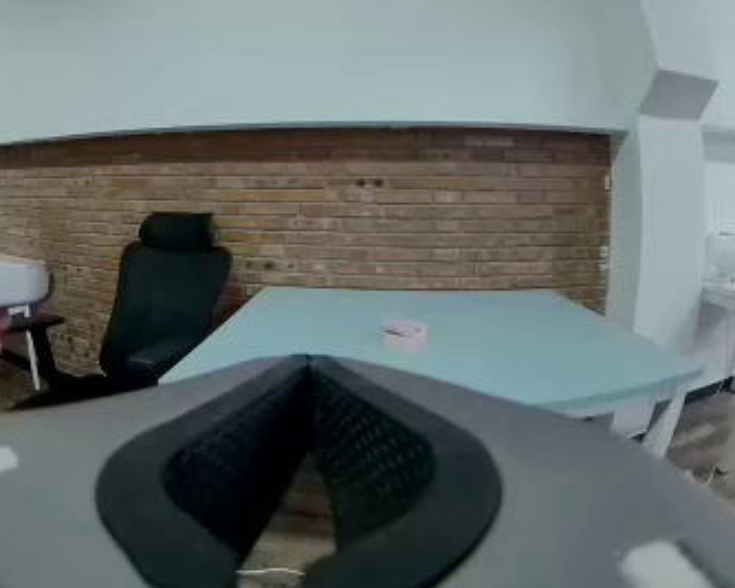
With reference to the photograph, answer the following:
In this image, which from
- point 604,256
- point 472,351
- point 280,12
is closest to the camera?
point 472,351

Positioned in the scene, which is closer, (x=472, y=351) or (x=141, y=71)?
(x=472, y=351)

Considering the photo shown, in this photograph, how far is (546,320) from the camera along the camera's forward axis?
3.427 feet

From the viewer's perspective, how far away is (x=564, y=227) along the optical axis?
1.332 m

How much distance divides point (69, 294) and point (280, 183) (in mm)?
1348

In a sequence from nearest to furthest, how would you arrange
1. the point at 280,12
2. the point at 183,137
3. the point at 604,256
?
the point at 280,12
the point at 183,137
the point at 604,256

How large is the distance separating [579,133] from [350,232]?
108.5 cm

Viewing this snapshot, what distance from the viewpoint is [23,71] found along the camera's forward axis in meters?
0.932

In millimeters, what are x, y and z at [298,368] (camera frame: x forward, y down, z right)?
(110, 25, -22)

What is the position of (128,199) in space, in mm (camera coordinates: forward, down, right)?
(1272, -390, -1122)

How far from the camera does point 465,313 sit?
44.70 inches

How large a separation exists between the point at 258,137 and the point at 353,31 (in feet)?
1.912

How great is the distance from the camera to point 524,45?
39.75 inches

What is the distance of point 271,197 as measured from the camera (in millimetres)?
1280

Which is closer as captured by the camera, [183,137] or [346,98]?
[346,98]

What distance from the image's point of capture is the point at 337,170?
125.6 cm

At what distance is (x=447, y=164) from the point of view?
4.121ft

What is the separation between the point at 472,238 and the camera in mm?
1337

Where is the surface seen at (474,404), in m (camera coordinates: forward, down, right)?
(0.089, 0.029, 0.028)

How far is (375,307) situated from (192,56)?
124.4 centimetres

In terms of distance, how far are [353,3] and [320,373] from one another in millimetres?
1400

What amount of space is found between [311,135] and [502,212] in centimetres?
84.9
